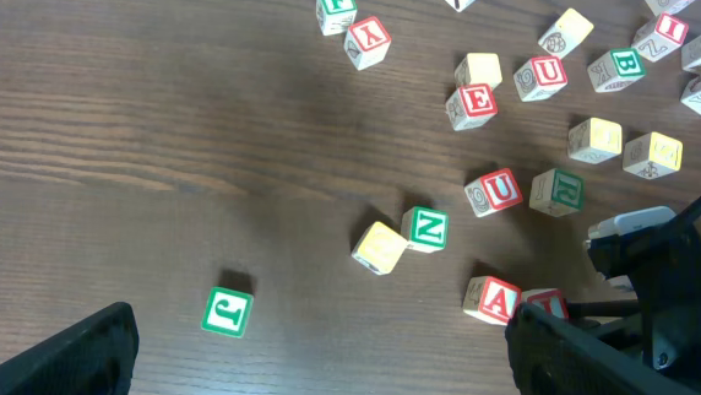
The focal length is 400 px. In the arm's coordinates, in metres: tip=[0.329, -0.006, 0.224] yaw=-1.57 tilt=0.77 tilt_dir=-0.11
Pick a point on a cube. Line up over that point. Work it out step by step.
Cube: pixel (492, 299)
Where the gripper would land: (284, 315)
Gap right in the image ≈ 0.158 m
Gap up in the image ≈ 0.013 m
Image right, in the arm's axes = (cos(yaw), sin(yaw)) = (cos(-1.57), sin(-1.57)) = (0.001, -1.000)
Image up, in the arm's axes = (-sin(yaw), cos(yaw)) = (1.000, 0.001)
Move = gap right × image right + gap up × image up = 0.158 × (0.001, -1.000) + 0.013 × (1.000, 0.001) = (0.013, -0.158) m
Goal = tip + move = (0.329, -0.006) + (0.013, -0.158) = (0.342, -0.164) m
Length of the move = √(0.013² + (-0.158)²) = 0.159 m
Already lined up (within 0.02 m)? 0.159 ≥ 0.02, so no
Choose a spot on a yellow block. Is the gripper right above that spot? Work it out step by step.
Yellow block: pixel (666, 149)
Where the gripper would land: (284, 315)
Gap right in the image ≈ 0.337 m
Gap up in the image ≈ 0.146 m
Image right, in the arm's axes = (cos(yaw), sin(yaw)) = (cos(-1.57), sin(-1.57)) = (0.001, -1.000)
Image up, in the arm's axes = (-sin(yaw), cos(yaw)) = (1.000, 0.001)
Move = gap right × image right + gap up × image up = 0.337 × (0.001, -1.000) + 0.146 × (1.000, 0.001) = (0.146, -0.337) m
Goal = tip + move = (0.329, -0.006) + (0.146, -0.337) = (0.475, -0.343) m
Length of the move = √(0.146² + (-0.337)²) = 0.367 m
Lined up (within 0.02 m)? 0.367 ≥ 0.02, so no
